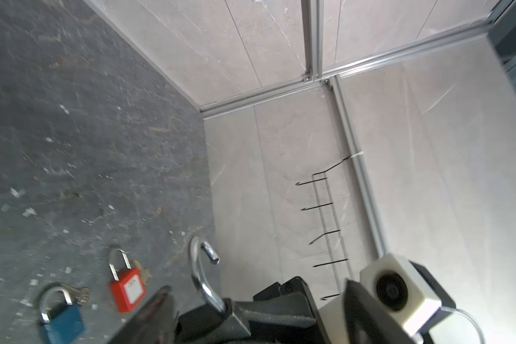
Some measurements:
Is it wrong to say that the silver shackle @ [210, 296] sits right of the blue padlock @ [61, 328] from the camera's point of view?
No

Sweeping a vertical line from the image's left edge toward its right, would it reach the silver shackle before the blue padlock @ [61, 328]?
No

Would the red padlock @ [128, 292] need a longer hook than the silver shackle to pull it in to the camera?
Yes

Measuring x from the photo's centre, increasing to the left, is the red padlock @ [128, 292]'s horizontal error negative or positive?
Positive

